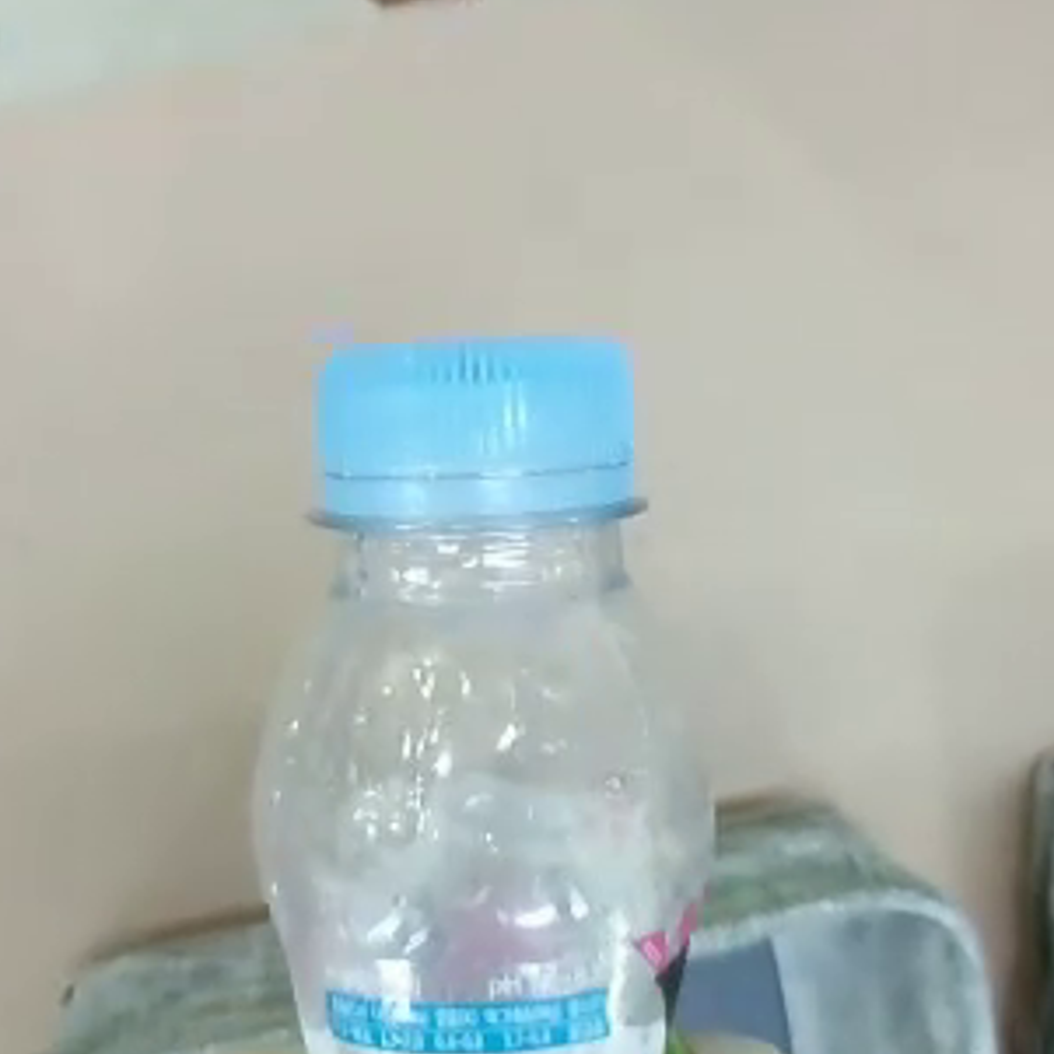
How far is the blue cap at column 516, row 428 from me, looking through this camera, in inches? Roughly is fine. 4 in
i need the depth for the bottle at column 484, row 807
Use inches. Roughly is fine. 4 in
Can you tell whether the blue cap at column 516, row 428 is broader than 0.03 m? no
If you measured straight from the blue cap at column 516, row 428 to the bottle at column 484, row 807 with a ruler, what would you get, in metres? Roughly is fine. 0.03 m
